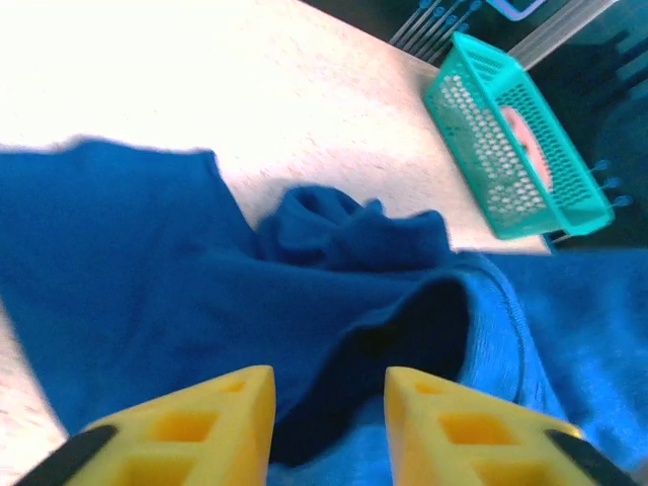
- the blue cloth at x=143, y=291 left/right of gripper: Left.
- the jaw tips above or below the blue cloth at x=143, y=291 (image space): Below.
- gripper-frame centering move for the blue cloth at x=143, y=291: Left 0.124 m, then down 0.074 m.
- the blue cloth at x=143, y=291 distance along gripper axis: 0.147 m.
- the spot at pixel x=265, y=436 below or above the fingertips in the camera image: Below.
